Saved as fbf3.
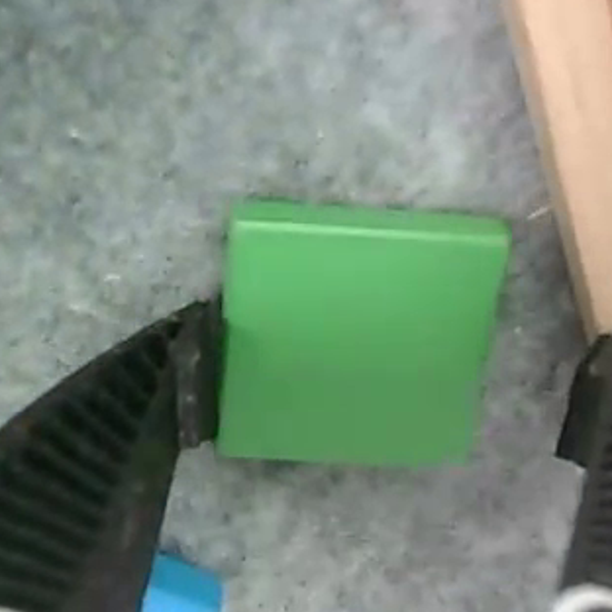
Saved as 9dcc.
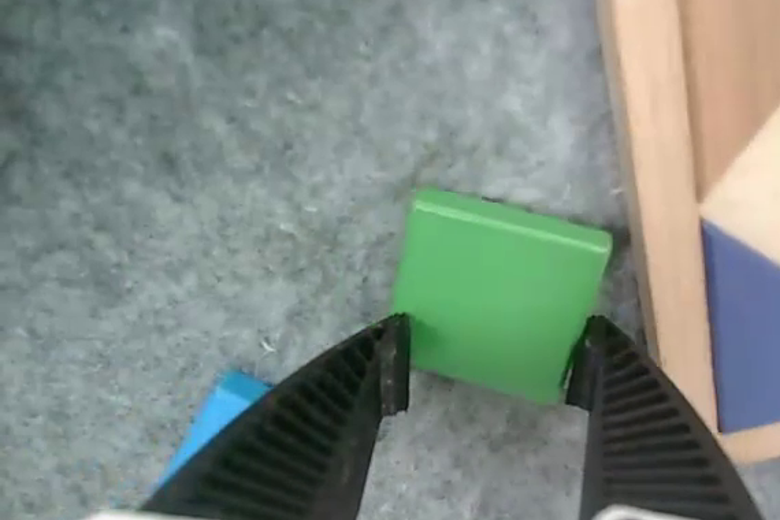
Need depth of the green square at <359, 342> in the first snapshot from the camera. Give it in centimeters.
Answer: 12.4 centimeters.
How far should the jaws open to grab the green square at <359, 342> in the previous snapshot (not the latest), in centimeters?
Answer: 3.7 centimeters.
